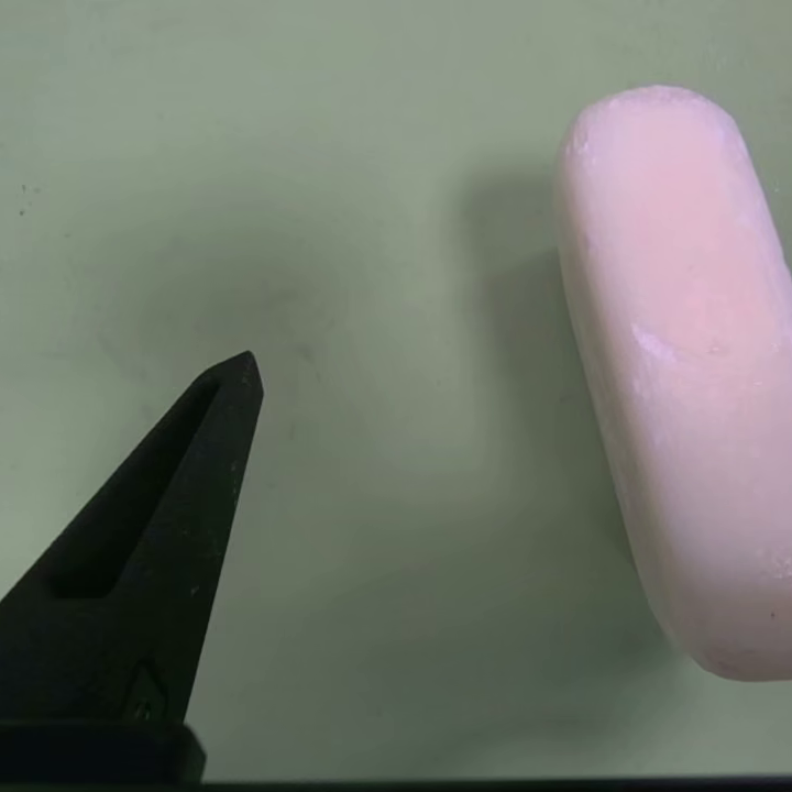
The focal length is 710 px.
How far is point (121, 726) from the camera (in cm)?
6.1
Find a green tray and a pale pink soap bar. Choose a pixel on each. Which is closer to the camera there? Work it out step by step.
Green tray: at (107, 194), depth: about 17.2 cm
Pale pink soap bar: at (733, 485), depth: about 9.4 cm
Compare the depths: 9.4 < 17.2
Closer to the camera: pale pink soap bar
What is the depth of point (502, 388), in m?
0.16
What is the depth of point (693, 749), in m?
0.14
